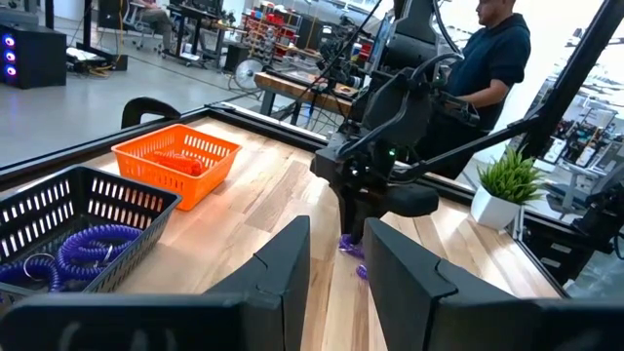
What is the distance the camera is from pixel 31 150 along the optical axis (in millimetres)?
1786

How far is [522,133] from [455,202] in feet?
0.663

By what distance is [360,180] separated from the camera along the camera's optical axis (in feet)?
1.229

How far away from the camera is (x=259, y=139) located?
2.417ft

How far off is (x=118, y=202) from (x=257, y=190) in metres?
0.210

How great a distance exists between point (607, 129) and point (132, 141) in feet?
11.897

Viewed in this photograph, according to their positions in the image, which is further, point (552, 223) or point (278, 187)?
point (552, 223)

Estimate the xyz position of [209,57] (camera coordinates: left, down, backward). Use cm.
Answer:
(132.3, -152.8, -394.0)

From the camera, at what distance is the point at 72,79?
9.930 feet

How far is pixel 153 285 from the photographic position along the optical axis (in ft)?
0.915

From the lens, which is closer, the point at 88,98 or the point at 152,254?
the point at 152,254

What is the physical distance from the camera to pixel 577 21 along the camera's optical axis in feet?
9.105

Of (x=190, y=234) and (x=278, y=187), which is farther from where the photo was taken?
(x=278, y=187)

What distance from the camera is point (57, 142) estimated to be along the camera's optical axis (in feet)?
6.365

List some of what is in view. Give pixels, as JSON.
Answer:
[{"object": "person", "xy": [497, 49]}]

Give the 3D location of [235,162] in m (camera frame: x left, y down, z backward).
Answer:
(0.145, -0.030, -0.580)

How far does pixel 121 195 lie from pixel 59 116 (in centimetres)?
257.8

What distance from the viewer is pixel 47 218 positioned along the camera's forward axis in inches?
11.63
